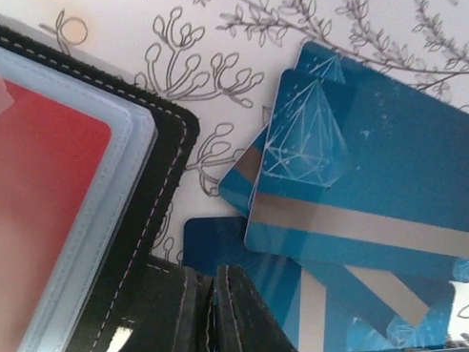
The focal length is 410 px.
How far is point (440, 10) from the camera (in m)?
0.131
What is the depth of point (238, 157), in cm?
11.9
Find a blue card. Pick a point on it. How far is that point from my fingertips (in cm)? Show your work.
Where the fingertips would meet: at (212, 288), depth ≈ 9.5 cm
Blue card: at (394, 217), depth ≈ 13.0 cm
Forward = object depth − fingertip depth = 13.0 − 9.5 = 3.5 cm
Right of the fingertips ≈ 5.9 cm
Down from the fingertips ≈ -1.0 cm
Total distance = √(forward² + right² + down²) = √(3.5² + 5.9² + (-1.0)²) = 6.9 cm
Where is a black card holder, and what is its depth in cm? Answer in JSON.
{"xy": [122, 270], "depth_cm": 10.9}
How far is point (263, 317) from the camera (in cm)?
6.8
